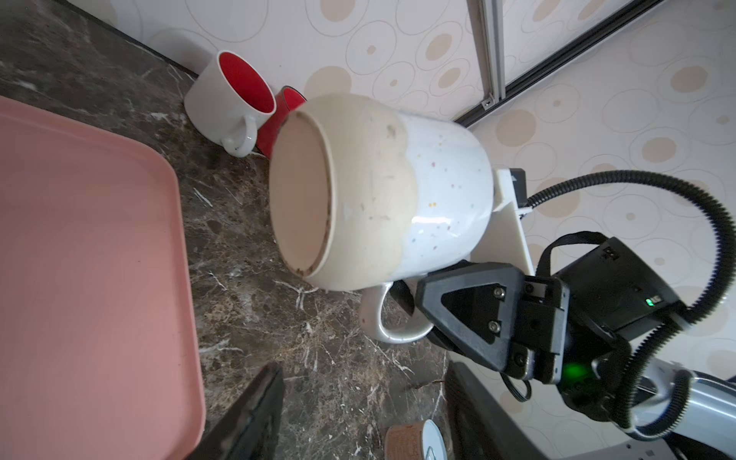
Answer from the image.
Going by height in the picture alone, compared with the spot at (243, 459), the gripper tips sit higher.
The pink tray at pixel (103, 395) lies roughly 0.199 m from the fingertips.
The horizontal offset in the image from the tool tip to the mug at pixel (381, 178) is 0.007 m to the right.
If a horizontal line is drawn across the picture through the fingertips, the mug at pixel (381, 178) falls above it.
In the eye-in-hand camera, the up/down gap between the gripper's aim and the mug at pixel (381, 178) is 0.062 m up.
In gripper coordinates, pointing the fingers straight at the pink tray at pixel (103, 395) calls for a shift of 0.175 m to the left and 0.082 m down.
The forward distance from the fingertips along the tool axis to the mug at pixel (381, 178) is 0.029 m.
